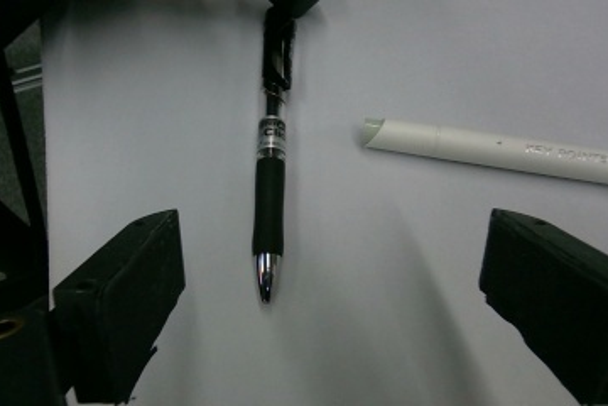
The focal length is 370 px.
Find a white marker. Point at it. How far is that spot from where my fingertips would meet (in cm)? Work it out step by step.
Where the fingertips would meet: at (327, 224), depth ≈ 11.2 cm
White marker: at (517, 153), depth ≈ 13.9 cm
Ahead = object depth − fingertip depth = 13.9 − 11.2 = 2.7 cm
Right of the fingertips ≈ 7.4 cm
Down from the fingertips ≈ -2.5 cm
Distance = √(ahead² + right² + down²) = √(2.7² + 7.4² + (-2.5)²) = 8.3 cm
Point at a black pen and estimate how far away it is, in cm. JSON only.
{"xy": [269, 188], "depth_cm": 14.3}
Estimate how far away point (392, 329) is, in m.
0.125
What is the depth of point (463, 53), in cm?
17.5
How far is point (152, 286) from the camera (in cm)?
7.6
